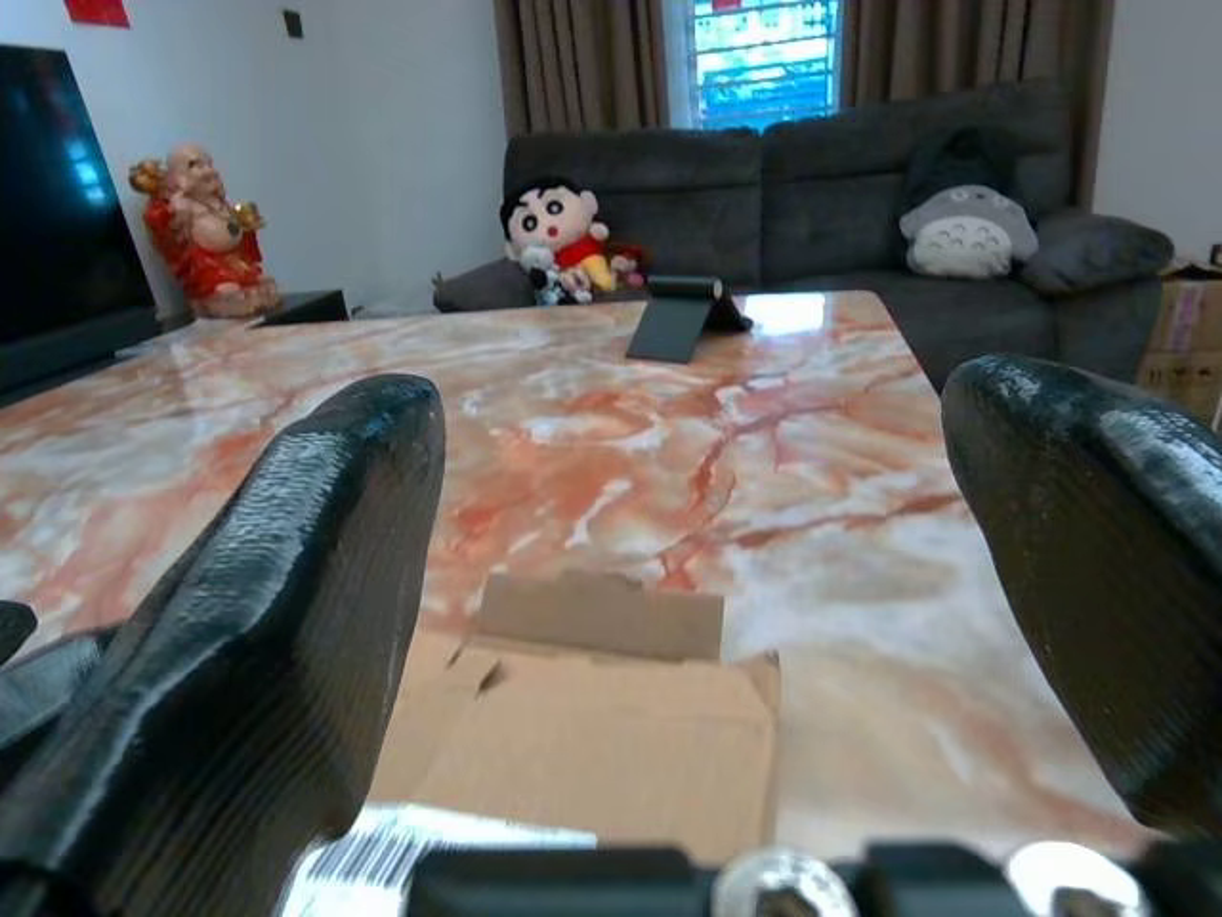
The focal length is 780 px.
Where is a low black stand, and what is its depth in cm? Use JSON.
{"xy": [690, 306], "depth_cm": 68.6}
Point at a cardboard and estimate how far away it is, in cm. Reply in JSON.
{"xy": [587, 711], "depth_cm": 27.3}
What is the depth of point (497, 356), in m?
0.743
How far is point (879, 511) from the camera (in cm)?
38.9
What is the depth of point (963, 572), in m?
0.332
